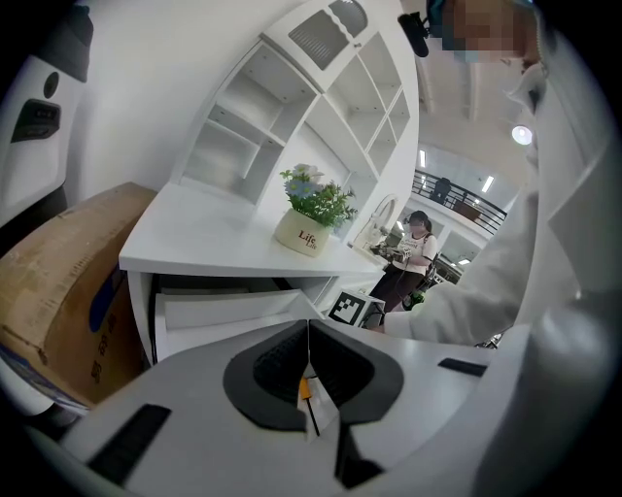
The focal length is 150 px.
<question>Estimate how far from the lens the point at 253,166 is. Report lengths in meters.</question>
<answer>I'd say 0.562 m.</answer>
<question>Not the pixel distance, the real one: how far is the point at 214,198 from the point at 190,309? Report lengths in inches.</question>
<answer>11.4 in</answer>
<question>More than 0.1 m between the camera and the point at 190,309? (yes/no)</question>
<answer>yes</answer>
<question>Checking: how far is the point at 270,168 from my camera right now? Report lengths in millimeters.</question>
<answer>Roughly 468 mm from the viewpoint.</answer>
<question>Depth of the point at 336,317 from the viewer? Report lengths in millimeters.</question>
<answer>Roughly 235 mm.</answer>
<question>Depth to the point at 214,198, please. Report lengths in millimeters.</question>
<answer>About 350 mm from the camera.</answer>
